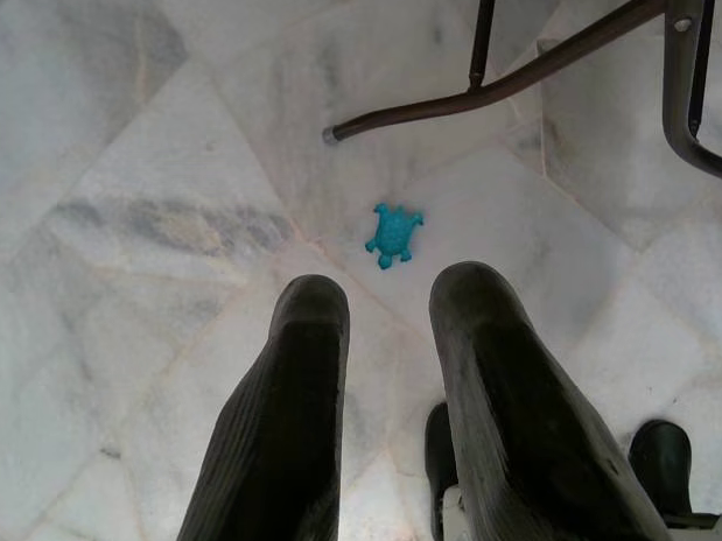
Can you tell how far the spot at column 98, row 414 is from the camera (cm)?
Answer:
64.4cm
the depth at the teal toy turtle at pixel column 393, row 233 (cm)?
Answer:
63.3cm
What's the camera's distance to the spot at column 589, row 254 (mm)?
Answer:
621mm
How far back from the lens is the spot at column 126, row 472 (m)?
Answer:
0.632m
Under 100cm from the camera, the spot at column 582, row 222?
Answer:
yes
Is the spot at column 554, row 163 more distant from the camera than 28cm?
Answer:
yes
